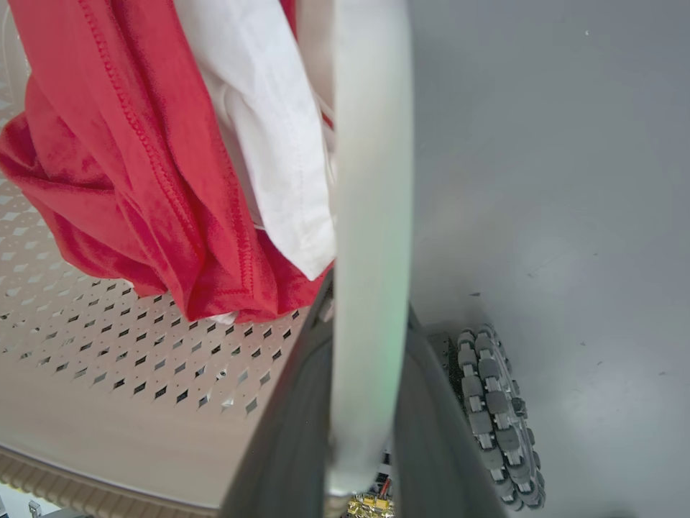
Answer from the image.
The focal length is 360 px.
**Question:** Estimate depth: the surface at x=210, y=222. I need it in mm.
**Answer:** ~163 millimeters

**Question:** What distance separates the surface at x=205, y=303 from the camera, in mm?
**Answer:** ~186 millimeters

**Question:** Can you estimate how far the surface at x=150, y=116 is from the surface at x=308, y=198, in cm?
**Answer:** ~7.1 centimeters

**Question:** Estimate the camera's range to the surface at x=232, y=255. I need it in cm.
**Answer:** ~16.5 centimeters

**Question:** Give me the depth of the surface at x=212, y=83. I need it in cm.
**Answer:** ~14.4 centimeters

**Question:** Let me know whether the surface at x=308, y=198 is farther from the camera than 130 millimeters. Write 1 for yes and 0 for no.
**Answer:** 1

